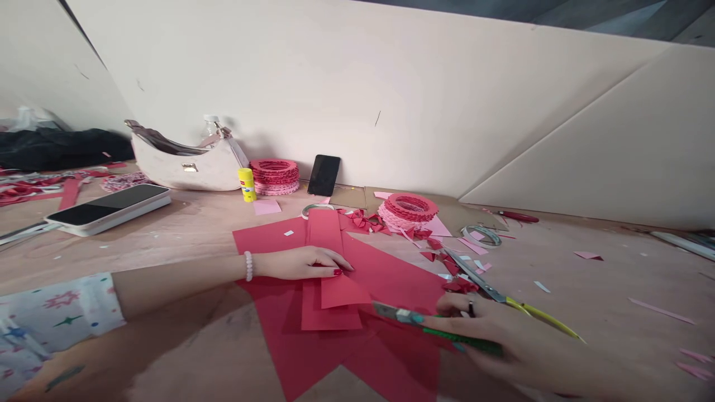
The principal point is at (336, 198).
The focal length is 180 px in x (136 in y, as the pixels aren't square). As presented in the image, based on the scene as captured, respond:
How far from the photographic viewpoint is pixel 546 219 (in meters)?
0.612

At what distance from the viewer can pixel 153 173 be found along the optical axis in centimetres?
43.3

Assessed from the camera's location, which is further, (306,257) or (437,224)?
(437,224)

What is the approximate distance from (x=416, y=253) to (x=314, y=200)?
300 millimetres

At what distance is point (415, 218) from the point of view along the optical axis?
0.397 meters

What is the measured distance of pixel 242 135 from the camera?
50.7 centimetres

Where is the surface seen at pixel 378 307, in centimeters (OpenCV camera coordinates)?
(5.4, 18.4, 22.3)

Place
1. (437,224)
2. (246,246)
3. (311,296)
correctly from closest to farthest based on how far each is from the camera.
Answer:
(311,296) → (246,246) → (437,224)

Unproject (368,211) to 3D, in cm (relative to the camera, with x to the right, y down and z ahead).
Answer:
(9.1, 4.4, 48.9)

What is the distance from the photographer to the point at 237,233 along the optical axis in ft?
1.152

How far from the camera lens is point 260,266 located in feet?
0.783

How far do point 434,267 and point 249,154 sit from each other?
629 mm

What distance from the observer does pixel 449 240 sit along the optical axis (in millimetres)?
421

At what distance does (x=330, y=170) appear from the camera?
525 mm

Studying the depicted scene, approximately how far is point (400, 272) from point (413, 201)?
0.819 feet

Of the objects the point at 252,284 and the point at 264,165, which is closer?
the point at 252,284

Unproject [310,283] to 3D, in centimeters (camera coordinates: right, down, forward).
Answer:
(-3.9, 16.9, 26.4)

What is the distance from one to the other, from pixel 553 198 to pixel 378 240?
2.510ft

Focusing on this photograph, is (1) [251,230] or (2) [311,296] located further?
(1) [251,230]

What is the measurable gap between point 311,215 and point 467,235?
1.304 feet

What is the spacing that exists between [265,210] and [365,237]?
0.254 m

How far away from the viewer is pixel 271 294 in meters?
0.252

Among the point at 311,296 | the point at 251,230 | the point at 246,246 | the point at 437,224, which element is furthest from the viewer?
the point at 437,224
